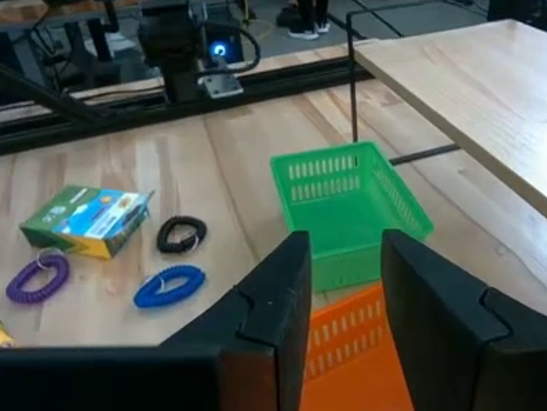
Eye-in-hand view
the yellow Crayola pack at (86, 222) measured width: 10.5 centimetres
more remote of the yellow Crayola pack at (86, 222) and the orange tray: The yellow Crayola pack
